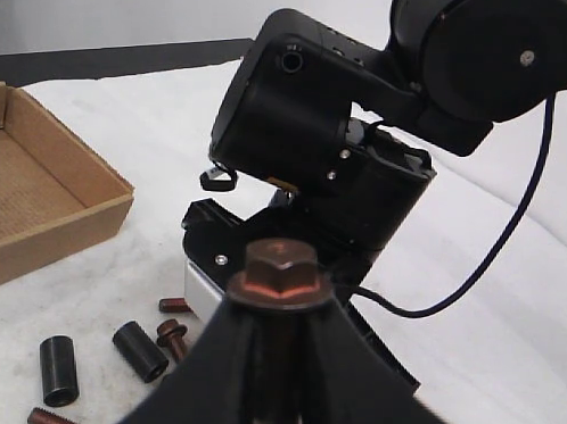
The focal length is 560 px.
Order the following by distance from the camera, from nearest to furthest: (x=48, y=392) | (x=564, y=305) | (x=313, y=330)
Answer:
1. (x=313, y=330)
2. (x=48, y=392)
3. (x=564, y=305)

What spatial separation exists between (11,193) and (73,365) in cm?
15.9

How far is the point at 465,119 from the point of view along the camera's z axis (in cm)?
24.5

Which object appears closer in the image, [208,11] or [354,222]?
[354,222]

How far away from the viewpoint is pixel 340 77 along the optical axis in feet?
0.761

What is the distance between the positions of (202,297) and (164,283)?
0.185 meters

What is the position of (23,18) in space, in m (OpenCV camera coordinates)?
(-0.578, -0.430, 1.217)

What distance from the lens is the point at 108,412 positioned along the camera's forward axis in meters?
0.313

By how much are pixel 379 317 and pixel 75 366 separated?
0.254m

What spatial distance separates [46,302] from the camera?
0.349 metres

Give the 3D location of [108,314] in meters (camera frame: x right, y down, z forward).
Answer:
(-0.112, 0.065, 0.362)

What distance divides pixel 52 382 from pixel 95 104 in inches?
12.93

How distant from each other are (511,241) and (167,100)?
44.7 cm

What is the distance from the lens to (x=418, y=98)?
0.242 metres

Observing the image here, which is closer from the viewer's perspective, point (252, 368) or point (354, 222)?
point (252, 368)

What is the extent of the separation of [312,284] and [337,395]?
0.089 feet

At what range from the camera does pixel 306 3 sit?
0.836 meters

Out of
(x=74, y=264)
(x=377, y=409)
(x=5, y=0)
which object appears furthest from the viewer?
(x=5, y=0)

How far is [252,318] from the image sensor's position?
0.103m

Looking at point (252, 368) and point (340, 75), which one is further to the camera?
point (340, 75)

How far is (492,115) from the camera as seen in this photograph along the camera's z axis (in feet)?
0.790

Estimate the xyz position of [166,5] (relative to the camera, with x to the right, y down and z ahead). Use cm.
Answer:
(-21.0, -37.3, 98.7)

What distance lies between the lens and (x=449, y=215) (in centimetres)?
68.8
